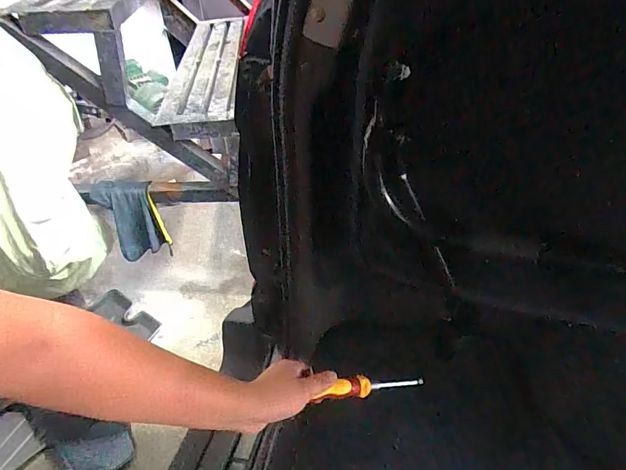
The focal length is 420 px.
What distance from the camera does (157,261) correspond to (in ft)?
5.74

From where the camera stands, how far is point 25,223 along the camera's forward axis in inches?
38.18

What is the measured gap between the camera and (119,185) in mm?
1264

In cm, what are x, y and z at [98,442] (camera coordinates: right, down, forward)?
(-61.0, 58.8, 118.2)

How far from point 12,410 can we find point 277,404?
1169 millimetres

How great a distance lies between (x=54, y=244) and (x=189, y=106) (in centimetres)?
50.8

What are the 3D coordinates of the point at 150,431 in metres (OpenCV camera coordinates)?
(-0.476, 0.572, 1.223)

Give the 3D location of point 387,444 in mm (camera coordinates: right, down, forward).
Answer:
(102, 290, 597)

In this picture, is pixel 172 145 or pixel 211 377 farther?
pixel 172 145

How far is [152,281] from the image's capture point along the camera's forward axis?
168.2cm

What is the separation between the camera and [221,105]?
1.15 meters

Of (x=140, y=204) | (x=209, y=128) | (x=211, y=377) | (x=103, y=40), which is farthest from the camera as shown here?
(x=140, y=204)

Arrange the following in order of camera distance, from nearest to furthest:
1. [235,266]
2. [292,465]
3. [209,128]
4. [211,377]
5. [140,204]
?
[211,377]
[292,465]
[209,128]
[140,204]
[235,266]

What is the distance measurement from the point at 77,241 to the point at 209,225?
2.789 ft

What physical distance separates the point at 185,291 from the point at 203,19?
46.86 inches

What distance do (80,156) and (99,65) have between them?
0.81 m

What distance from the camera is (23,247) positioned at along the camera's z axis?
100.6cm

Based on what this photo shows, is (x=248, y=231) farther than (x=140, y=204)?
No

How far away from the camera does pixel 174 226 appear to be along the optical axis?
76.74 inches

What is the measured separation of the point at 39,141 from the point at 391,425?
100.0 cm

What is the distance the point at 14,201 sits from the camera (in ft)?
3.19

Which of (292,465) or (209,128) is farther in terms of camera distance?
(209,128)

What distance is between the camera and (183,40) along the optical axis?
1.91m
